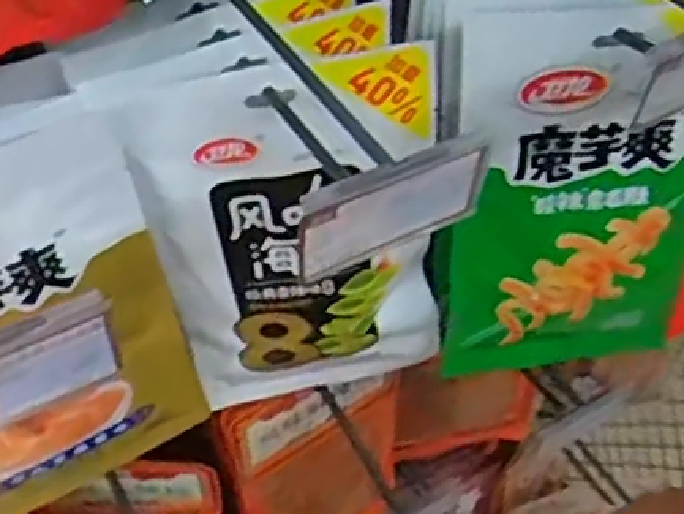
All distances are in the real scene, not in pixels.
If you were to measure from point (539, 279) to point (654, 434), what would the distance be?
58.3cm

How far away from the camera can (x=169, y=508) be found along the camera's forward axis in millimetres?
745

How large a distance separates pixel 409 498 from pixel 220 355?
0.485 meters

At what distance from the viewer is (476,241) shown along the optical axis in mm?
539

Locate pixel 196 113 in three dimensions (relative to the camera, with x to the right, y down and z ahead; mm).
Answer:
(-70, -69, 448)

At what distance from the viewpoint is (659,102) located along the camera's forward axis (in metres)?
0.397

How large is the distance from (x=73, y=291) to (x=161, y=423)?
13.6cm

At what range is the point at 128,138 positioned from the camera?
0.450 m

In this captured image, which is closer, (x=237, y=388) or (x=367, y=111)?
(x=367, y=111)

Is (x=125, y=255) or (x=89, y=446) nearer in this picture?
(x=125, y=255)

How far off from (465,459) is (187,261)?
0.556 m

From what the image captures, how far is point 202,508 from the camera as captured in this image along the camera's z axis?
743 millimetres

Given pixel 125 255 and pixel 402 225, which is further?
pixel 125 255

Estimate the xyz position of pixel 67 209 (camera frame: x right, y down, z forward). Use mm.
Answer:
(-133, -23, 451)

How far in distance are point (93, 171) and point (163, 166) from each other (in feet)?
0.114

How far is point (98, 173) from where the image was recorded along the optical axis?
45.1 centimetres

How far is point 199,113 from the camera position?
44.8 cm

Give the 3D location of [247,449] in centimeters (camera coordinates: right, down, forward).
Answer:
(-7.3, 14.7, 71.9)

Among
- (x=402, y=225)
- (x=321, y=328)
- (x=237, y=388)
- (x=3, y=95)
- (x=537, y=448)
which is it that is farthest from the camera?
(x=537, y=448)

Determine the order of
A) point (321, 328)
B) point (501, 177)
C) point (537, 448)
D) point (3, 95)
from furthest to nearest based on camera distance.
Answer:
point (537, 448)
point (321, 328)
point (501, 177)
point (3, 95)

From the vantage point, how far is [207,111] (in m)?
0.448

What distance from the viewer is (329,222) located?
33.9 centimetres
